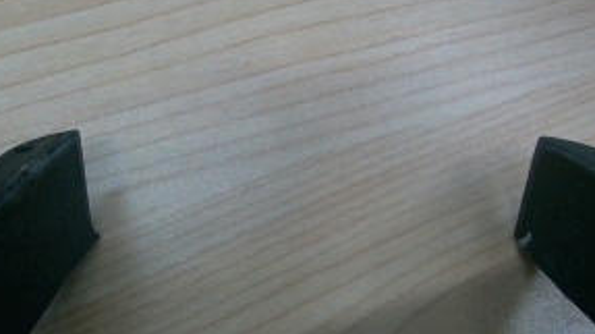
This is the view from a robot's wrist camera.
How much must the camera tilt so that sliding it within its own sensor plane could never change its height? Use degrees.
21°.
